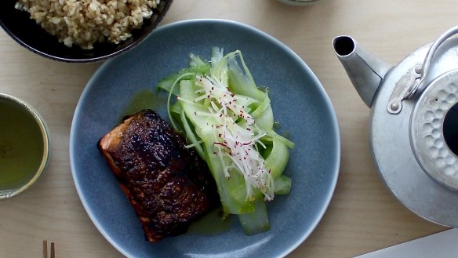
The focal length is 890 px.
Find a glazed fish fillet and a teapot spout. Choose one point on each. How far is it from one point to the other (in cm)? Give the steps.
Glazed fish fillet: at (158, 174), depth ~ 80.3 cm
Teapot spout: at (361, 67), depth ~ 74.3 cm
Gap across the image ~ 19.7 cm
Depth gap = 80.3 - 74.3 = 6.0 cm
Distance = sqrt(gap across the image**2 + depth gap**2) = sqrt(19.7**2 + 6.0**2) = 20.6 cm
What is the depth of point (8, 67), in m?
0.828
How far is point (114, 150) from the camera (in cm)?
79.7
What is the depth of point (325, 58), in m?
0.838
